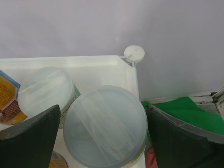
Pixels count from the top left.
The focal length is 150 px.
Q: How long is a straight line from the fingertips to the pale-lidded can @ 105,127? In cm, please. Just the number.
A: 2.6
